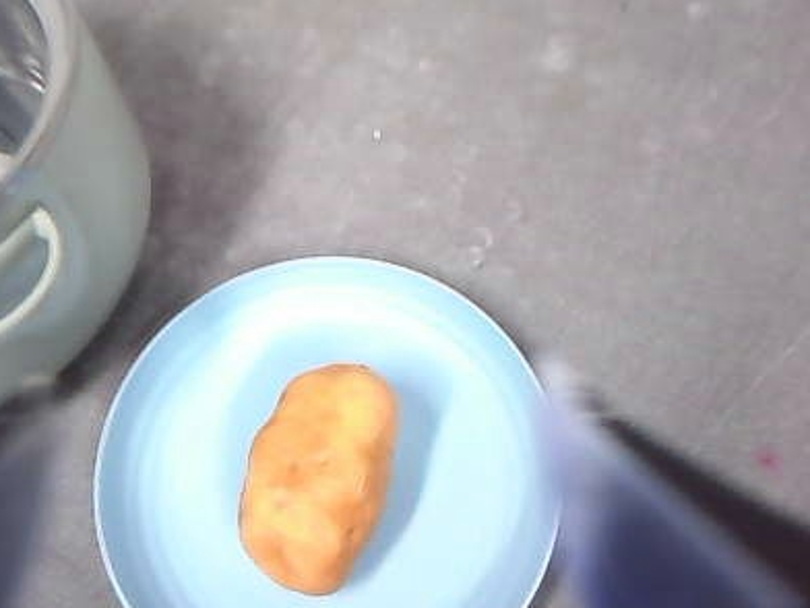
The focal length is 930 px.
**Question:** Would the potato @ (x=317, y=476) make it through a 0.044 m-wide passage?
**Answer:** no

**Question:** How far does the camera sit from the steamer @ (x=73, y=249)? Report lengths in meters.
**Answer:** That's 0.399 m.

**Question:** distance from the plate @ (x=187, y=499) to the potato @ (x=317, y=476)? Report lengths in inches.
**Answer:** It's about 3.3 in.

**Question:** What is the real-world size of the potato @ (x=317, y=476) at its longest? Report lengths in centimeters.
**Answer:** Maybe 9.1 cm.

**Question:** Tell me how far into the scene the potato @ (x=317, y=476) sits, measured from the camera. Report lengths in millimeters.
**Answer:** 362 mm.

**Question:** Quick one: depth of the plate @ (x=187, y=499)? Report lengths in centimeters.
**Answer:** Estimated at 41.8 cm.

